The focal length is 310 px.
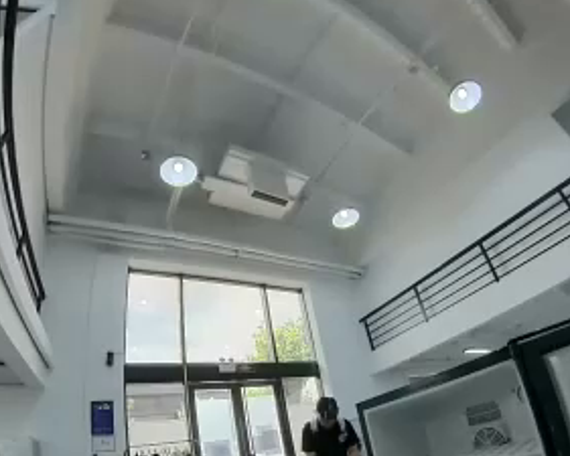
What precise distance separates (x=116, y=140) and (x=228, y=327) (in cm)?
329.9

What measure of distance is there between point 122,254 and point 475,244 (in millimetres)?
5535

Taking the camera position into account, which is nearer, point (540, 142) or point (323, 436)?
point (323, 436)

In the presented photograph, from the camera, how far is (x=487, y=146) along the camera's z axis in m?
4.626

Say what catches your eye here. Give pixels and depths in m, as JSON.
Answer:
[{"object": "fridge", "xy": [481, 436], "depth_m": 0.487}]

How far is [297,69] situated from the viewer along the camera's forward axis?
444.0cm

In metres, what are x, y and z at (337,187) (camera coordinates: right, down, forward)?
(0.985, -0.792, 6.003)

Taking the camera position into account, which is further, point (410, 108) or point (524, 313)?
point (410, 108)

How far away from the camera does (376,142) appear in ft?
17.754

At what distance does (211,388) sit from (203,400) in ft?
0.736

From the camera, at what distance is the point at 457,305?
4.424m

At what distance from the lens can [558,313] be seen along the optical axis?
361.7 centimetres

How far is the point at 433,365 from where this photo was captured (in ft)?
16.386

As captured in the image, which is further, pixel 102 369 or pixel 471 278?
pixel 471 278

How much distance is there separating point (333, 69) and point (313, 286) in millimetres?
3709

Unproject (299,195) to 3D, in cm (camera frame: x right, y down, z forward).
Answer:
(24.3, -57.2, 558.4)

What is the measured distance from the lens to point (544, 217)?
3.656 m

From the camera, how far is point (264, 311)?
5290 millimetres
